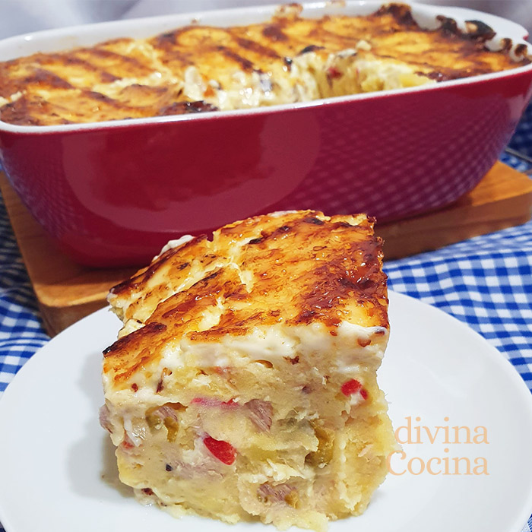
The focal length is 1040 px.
The true width of the slice of potato casserole located at x=255, y=372 is 9 centimetres.
Of the golden crust located at x=252, y=283 and the casserole in baking dish located at x=244, y=64, the one with the larger depth is the casserole in baking dish.
